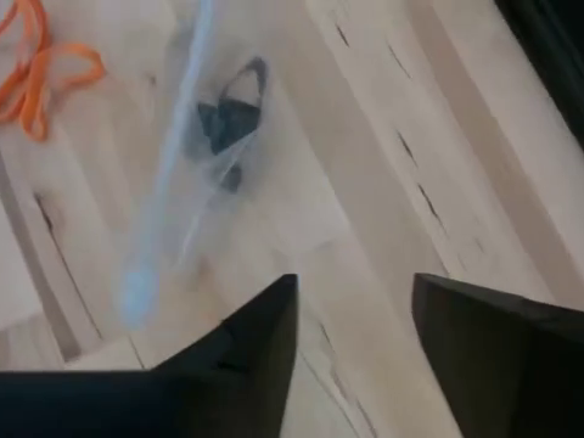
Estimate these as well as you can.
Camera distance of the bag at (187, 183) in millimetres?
241 mm
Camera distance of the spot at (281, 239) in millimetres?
240 mm
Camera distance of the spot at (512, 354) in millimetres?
64 mm
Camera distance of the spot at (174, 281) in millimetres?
229 mm
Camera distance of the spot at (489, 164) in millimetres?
263 mm
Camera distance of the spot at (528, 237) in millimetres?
254 mm
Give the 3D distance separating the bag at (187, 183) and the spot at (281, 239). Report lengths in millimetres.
65 mm
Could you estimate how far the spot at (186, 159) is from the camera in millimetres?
244 mm
